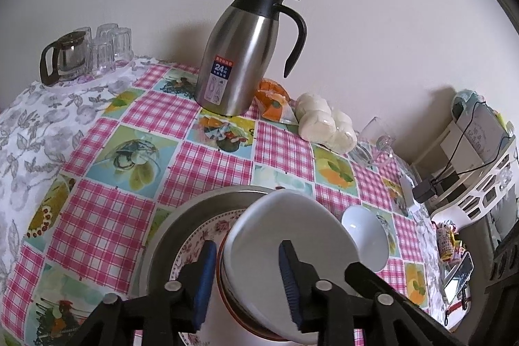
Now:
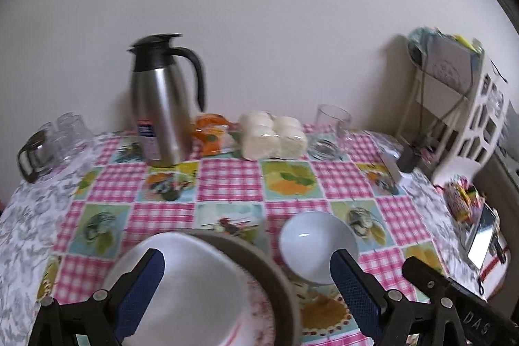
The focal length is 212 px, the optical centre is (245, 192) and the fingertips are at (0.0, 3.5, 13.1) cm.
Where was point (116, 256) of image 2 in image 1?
[155, 196]
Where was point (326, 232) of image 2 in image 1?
[365, 229]
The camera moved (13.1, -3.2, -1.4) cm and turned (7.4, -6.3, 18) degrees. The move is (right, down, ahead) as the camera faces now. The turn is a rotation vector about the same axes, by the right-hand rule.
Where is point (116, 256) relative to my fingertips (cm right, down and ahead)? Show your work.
Same point in image 1: (155, 196)
Lens distortion: too large to triangulate
Depth by eye ≈ 28.4 cm
Right of the camera ≈ -20.9 cm
Down from the camera ≈ 10.3 cm
From the fingertips = (right, down, depth) − fingertips = (-20.9, 10.3, 28.4) − (0.0, 3.5, 13.1) = (-20.9, 6.8, 15.3) cm
Would the fingertips close on that exact spot? no
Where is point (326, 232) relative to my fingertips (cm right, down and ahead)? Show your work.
Same point in image 1: (365, 229)
Lens distortion: too large to triangulate
Depth by eye ≈ 30.2 cm
Right of the camera ≈ 12.2 cm
Down from the camera ≈ 6.0 cm
From the fingertips = (right, down, depth) − fingertips = (12.2, 6.0, 30.2) − (0.0, 3.5, 13.1) = (12.2, 2.5, 17.1) cm
Would the fingertips close on that exact spot? no
